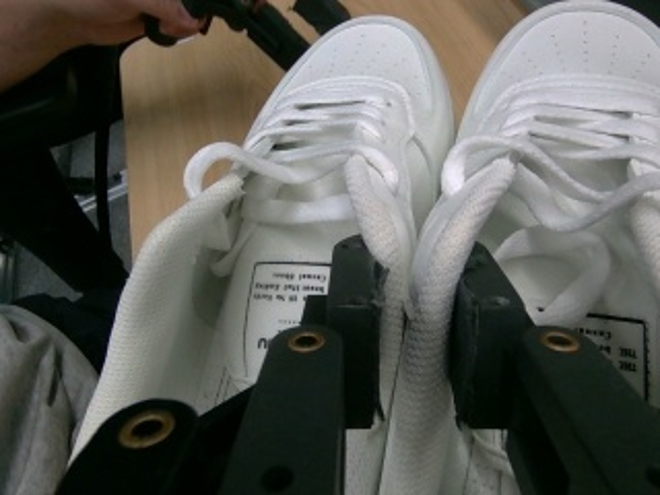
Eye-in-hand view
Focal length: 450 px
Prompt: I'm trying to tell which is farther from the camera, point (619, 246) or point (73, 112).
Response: point (73, 112)

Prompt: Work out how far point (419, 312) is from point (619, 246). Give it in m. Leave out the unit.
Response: 0.062

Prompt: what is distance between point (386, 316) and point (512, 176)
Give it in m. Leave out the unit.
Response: 0.053

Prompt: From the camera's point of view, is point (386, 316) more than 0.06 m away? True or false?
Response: true

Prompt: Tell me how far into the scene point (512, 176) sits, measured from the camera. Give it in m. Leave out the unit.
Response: 0.115

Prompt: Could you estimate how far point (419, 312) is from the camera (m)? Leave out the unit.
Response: 0.092

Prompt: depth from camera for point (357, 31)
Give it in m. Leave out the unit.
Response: 0.213

